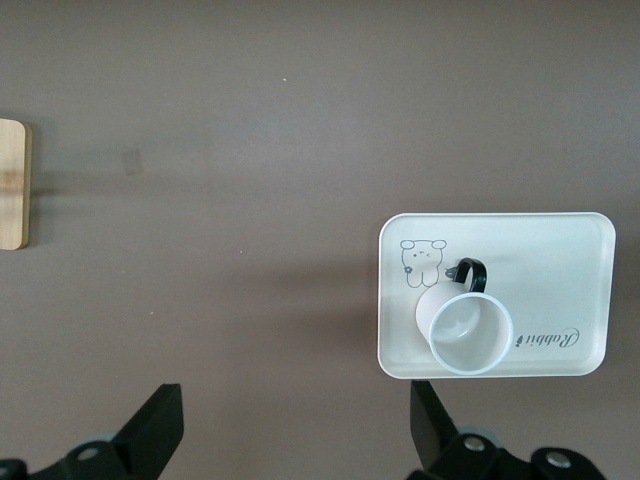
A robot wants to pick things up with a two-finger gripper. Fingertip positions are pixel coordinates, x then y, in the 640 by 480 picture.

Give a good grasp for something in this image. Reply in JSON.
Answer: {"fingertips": [[478, 312], [501, 293]]}

